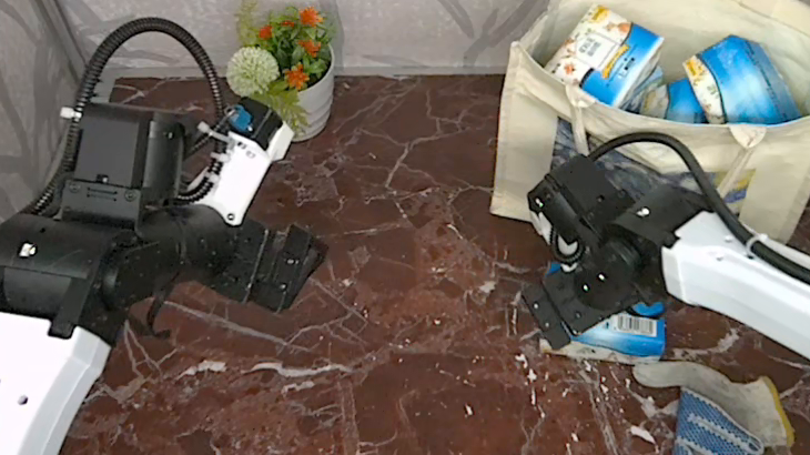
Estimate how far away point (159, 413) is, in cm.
90.6
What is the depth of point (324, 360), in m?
0.940
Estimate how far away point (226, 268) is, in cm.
62.2
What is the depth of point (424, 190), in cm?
110.1
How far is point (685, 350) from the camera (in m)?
0.950
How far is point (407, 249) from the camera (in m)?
1.044
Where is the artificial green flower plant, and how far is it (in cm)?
(279, 58), 105.5 cm
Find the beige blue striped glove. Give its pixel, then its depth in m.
(732, 424), 0.871 m
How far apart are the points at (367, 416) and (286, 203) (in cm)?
31.6
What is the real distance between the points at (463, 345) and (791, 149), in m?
0.421
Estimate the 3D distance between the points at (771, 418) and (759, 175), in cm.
26.9
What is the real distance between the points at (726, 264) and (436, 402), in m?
0.438
